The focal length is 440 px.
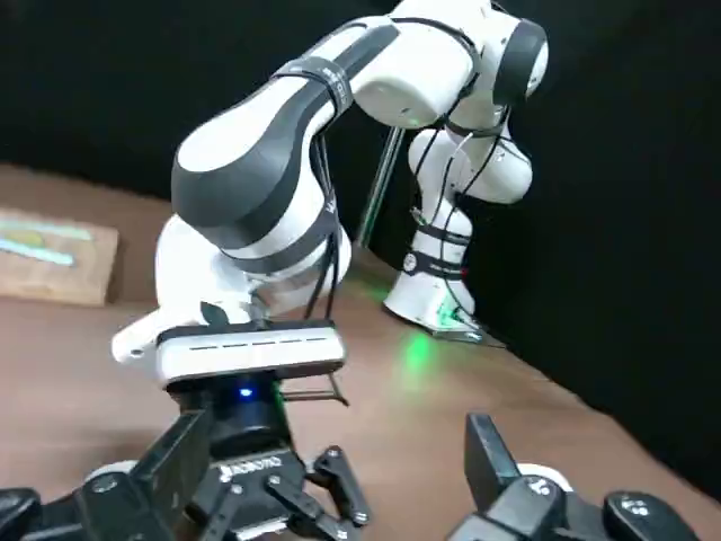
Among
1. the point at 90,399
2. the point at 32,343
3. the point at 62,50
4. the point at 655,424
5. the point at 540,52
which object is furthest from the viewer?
the point at 62,50

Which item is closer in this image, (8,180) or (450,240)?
(450,240)

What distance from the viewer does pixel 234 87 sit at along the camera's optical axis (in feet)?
3.869

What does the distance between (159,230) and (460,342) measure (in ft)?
2.251

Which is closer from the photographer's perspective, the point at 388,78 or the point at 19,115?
the point at 388,78

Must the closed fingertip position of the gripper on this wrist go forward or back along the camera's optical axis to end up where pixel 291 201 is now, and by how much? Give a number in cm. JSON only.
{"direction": "forward", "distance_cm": 14.8}

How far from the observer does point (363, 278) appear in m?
1.121

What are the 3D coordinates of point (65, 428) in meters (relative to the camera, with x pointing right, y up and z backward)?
(-0.246, -0.126, -0.359)

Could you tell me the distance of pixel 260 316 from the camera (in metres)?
0.344

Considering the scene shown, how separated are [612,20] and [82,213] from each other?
1.126 meters

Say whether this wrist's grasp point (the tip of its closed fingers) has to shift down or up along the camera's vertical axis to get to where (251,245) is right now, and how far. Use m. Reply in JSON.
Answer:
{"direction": "up", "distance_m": 0.073}

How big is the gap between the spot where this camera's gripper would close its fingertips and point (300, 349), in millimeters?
131

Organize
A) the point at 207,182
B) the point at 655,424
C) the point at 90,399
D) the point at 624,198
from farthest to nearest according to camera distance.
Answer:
the point at 624,198, the point at 655,424, the point at 90,399, the point at 207,182

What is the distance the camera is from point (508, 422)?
2.004 ft

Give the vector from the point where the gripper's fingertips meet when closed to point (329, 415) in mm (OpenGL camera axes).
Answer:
(-29, -106, -339)

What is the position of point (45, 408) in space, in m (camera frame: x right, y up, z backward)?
(-0.272, -0.113, -0.372)

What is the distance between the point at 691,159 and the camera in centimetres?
68.3

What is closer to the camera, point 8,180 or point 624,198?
point 624,198

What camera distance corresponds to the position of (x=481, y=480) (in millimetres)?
117

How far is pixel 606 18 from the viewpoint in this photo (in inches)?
33.69

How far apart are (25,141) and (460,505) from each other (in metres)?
1.253

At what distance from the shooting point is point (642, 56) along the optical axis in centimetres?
78.0

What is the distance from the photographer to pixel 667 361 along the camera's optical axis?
0.664m

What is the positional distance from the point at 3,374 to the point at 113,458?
0.150m

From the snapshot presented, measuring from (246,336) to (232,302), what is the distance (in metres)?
0.052

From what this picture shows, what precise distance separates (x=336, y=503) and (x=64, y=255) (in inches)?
22.61

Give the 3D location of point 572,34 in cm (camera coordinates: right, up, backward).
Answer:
(44.6, 51.4, -91.8)
